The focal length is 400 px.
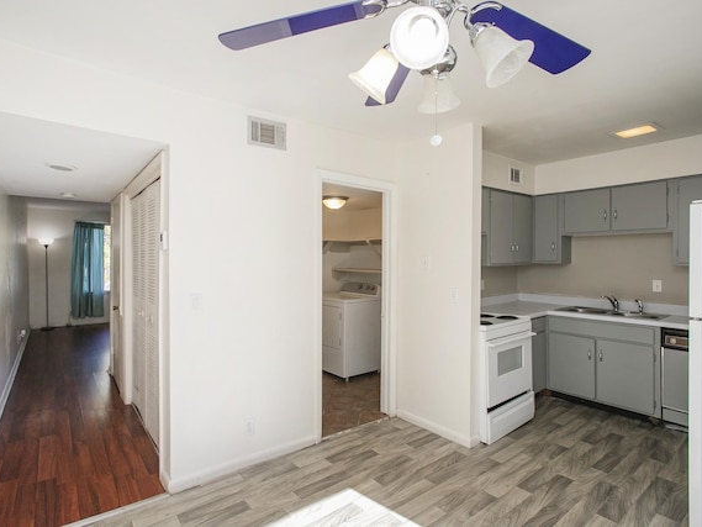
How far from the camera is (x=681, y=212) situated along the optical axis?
10.9ft

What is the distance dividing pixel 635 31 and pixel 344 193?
2.52 m

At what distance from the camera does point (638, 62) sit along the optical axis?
2030mm

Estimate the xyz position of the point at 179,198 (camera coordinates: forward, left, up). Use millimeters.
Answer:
(2332, 1016, 387)

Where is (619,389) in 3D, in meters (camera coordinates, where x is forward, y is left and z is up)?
(3.45, -2.28, -1.07)

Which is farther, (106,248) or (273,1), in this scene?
(106,248)

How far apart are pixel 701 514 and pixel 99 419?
405 centimetres

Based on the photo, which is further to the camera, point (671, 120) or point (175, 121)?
point (671, 120)

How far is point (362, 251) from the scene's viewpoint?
218 inches

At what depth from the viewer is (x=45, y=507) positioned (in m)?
2.16

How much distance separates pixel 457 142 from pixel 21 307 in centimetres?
648

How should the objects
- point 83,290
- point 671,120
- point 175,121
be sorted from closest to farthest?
point 175,121
point 671,120
point 83,290

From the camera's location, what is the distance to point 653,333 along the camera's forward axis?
3268 mm

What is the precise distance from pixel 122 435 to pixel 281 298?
68.0 inches

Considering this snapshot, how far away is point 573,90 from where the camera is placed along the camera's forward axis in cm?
235

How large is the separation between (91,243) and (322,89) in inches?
297

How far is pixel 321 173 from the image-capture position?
2.96 metres

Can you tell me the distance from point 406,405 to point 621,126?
2725 millimetres

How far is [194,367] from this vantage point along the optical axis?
2.40 meters

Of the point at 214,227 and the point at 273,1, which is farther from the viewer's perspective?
the point at 214,227

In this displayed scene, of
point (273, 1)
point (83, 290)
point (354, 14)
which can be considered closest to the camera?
point (354, 14)

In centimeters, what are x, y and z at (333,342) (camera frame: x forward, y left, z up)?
(454, 20, -90)

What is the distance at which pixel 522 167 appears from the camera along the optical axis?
13.3ft
